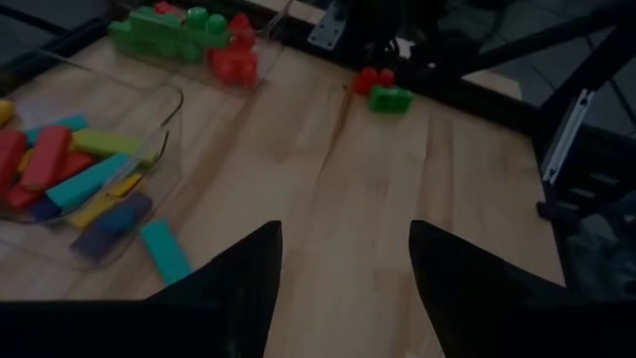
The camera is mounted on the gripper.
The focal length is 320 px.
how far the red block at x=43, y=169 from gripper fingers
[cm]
About 33.8cm.
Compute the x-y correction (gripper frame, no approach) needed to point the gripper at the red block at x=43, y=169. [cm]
Shift 27.6cm left and 3.7cm down.
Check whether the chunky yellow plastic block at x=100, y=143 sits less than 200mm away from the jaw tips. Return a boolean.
false
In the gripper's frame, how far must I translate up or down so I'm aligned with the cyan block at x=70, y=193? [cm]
The gripper should go 5.5cm down.
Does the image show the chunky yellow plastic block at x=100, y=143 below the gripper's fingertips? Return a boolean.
False.
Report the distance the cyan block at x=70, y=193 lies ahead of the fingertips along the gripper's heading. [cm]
Around 17.6cm forward.
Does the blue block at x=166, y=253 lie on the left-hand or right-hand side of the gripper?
Left, that's it.
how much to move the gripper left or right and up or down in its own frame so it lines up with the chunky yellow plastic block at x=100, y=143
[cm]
Shift 24.6cm left and 2.2cm down.
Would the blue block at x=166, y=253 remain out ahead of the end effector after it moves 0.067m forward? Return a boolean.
true
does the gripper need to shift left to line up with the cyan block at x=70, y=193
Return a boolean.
true
